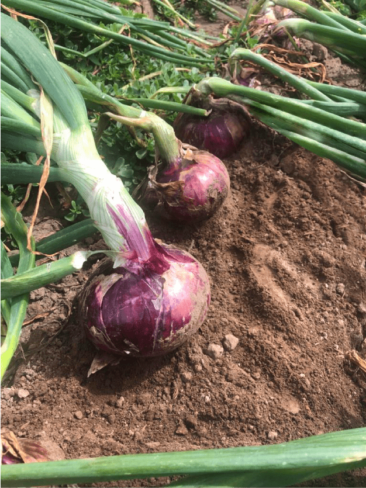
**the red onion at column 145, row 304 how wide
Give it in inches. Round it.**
4

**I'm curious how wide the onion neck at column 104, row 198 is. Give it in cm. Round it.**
3

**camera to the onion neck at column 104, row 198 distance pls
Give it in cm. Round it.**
40

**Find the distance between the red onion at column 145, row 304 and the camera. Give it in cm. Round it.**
40

